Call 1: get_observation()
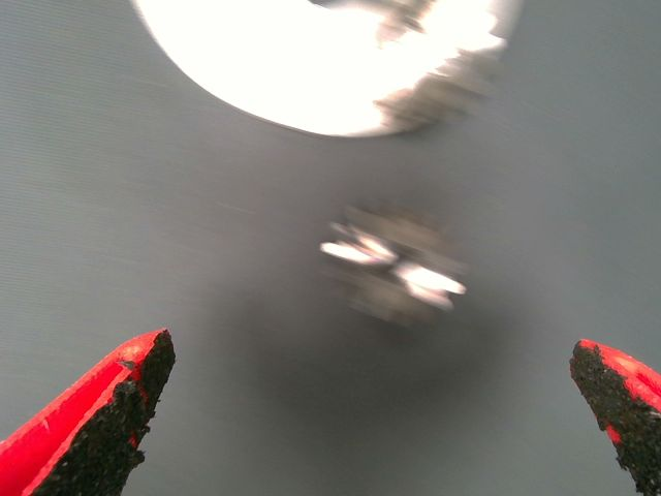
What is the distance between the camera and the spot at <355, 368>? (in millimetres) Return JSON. {"result_mm": 178}
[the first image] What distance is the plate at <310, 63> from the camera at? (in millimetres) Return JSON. {"result_mm": 149}
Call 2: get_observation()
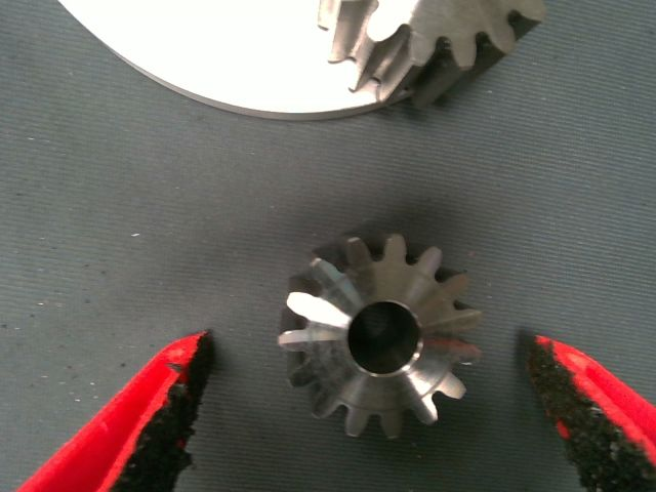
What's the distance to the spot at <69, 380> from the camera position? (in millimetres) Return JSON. {"result_mm": 98}
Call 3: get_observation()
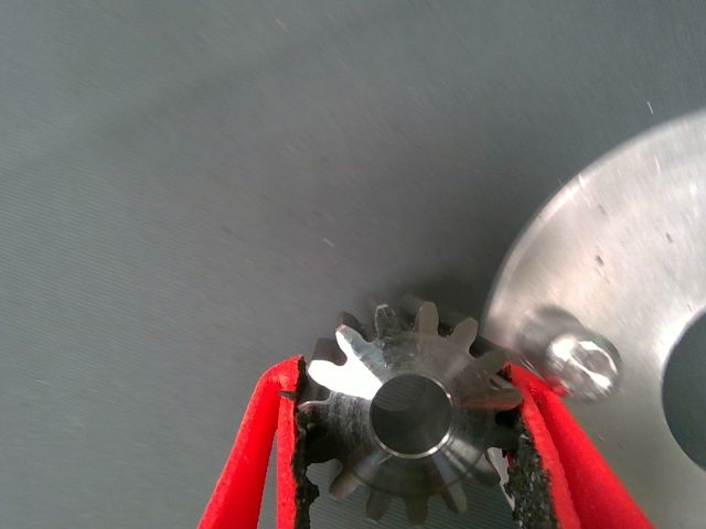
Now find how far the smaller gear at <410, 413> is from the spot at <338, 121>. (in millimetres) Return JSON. {"result_mm": 82}
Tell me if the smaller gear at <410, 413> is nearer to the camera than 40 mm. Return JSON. {"result": false}
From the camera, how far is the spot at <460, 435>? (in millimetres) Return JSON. {"result_mm": 77}
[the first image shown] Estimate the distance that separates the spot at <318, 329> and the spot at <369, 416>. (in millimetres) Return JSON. {"result_mm": 49}
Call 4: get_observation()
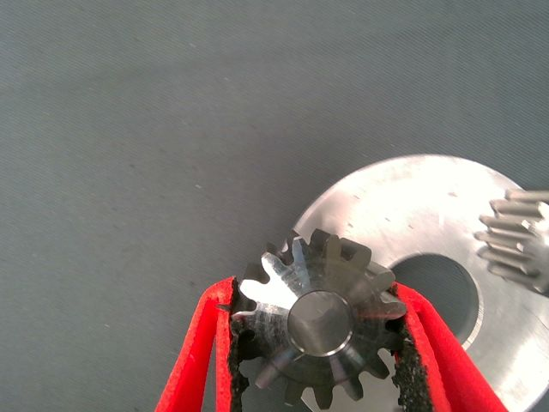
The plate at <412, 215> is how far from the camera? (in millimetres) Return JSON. {"result_mm": 149}
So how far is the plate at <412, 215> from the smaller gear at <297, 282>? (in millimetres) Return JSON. {"result_mm": 91}
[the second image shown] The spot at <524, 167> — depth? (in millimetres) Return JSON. {"result_mm": 108}
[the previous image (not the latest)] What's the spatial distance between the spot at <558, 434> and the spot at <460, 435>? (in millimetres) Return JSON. {"result_mm": 17}
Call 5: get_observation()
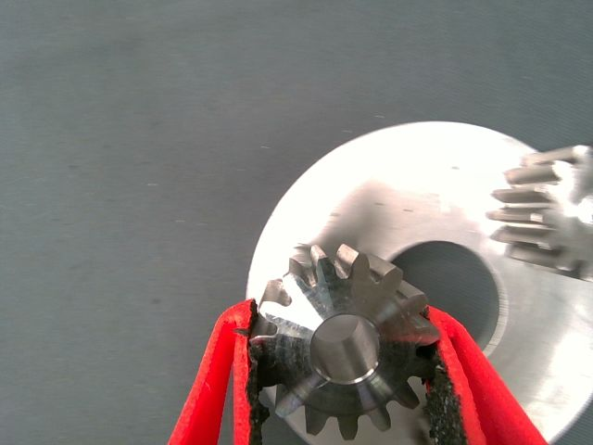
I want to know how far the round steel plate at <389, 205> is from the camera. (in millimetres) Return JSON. {"result_mm": 133}
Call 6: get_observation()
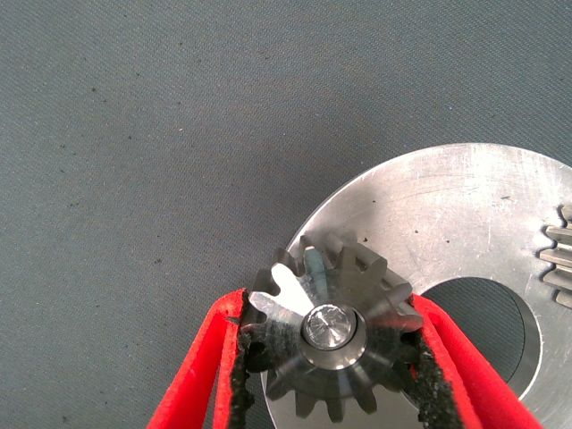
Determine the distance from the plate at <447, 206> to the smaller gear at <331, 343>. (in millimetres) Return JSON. {"result_mm": 60}
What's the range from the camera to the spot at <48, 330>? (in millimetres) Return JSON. {"result_mm": 121}
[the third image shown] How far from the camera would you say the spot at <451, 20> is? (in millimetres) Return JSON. {"result_mm": 116}
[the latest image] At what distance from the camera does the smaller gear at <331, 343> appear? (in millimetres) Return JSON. {"result_mm": 78}
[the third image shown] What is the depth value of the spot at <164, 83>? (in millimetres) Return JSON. {"result_mm": 127}
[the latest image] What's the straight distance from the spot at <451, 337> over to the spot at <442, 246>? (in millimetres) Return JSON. {"result_mm": 40}
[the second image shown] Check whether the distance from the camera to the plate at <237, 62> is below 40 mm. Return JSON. {"result": false}
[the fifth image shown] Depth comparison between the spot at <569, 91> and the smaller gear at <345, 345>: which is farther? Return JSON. {"result": "spot at <569, 91>"}
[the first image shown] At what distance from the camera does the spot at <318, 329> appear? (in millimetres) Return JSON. {"result_mm": 173}
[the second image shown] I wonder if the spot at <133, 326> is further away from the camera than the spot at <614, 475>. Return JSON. {"result": true}
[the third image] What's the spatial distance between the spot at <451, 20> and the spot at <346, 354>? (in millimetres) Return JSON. {"result_mm": 95}
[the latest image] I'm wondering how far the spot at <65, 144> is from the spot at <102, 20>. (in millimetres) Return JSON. {"result_mm": 42}
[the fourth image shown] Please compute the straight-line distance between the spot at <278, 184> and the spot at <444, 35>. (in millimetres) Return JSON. {"result_mm": 103}
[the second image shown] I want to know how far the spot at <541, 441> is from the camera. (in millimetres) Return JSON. {"result_mm": 115}
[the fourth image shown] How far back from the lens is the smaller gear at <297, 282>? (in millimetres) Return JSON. {"result_mm": 78}
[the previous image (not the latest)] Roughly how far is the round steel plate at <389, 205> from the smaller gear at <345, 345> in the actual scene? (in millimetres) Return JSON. {"result_mm": 67}
